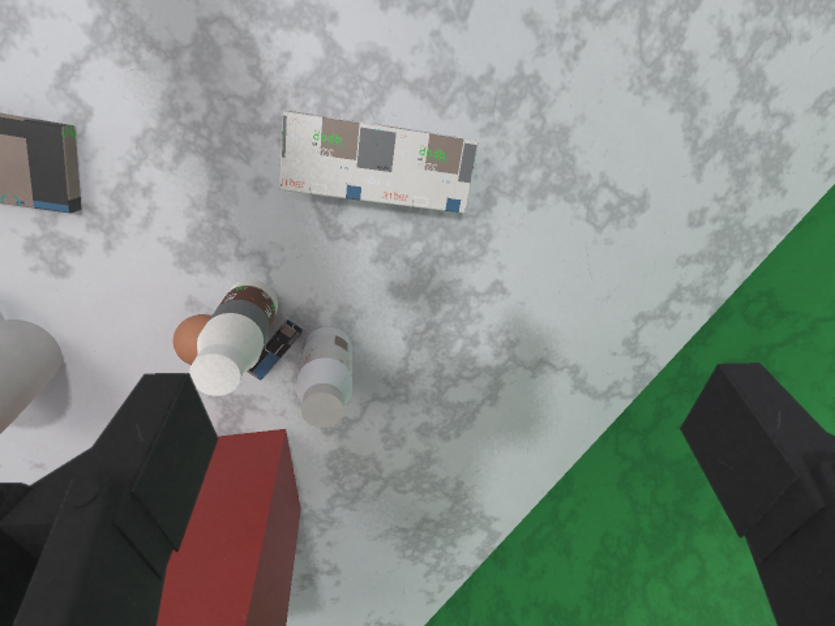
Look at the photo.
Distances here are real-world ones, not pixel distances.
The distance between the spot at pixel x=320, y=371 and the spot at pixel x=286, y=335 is 6.9 cm.
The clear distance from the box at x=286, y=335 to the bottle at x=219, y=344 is 1.0 cm.
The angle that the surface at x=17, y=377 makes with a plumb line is 3°.
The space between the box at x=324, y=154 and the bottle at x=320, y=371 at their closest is 12.2 cm.
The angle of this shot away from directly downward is 24°.
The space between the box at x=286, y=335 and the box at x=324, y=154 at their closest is 11.7 cm.
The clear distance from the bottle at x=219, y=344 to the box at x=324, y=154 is 8.7 cm.
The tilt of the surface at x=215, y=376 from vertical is 90°.
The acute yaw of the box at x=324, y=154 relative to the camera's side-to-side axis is 8°.
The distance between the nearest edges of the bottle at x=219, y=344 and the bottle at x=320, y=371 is 3.4 cm.
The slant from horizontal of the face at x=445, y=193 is 0°.
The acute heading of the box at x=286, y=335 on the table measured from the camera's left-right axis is 48°.
